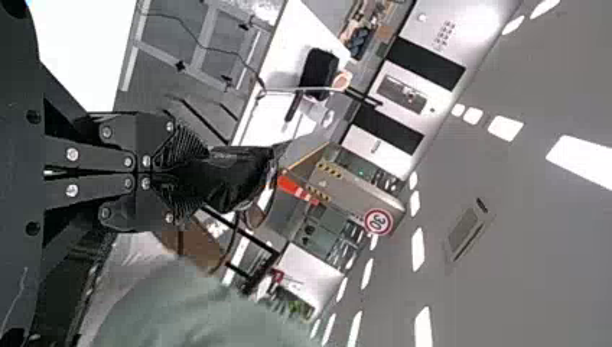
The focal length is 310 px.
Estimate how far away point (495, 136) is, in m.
4.824
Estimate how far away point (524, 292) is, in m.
2.480
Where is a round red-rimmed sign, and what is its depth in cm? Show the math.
Pixel: (378, 220)
Opposite edges: (366, 218), (391, 224)
Size in the image = √((391 − 366)² + (224 − 218)²) = 26 px
Real size ≈ 39.9 cm
Depth = focal length × real size / size in the image = 310 × 39.9 / 26 = 475.7 cm
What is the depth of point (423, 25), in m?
8.536
